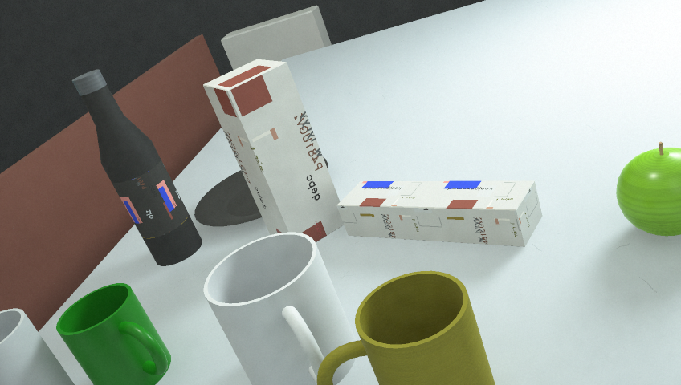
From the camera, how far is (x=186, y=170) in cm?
101.5

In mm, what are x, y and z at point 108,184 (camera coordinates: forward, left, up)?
(1117, 419, 15)

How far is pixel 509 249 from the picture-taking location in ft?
1.750

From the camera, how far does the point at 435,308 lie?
0.411 meters

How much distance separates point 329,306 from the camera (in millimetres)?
449

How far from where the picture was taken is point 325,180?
647mm

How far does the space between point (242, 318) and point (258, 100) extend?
0.793 ft

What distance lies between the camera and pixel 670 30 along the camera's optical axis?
0.852 m

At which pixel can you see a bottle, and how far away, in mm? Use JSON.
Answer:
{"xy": [139, 176], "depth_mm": 678}

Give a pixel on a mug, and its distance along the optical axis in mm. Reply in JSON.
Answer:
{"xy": [114, 338], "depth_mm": 503}

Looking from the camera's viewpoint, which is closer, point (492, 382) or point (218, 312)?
point (492, 382)

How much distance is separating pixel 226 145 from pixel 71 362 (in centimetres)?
52.1

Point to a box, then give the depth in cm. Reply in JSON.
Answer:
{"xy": [276, 148], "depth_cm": 61.0}

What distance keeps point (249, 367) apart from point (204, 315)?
165 millimetres

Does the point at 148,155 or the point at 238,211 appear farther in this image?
the point at 238,211

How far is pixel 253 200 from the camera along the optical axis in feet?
2.638

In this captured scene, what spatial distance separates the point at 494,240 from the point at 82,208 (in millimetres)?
759

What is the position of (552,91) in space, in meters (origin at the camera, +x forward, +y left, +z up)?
(0.800, -0.275, 0.131)

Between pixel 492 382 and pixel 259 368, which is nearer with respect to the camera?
pixel 492 382

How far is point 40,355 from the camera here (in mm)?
511
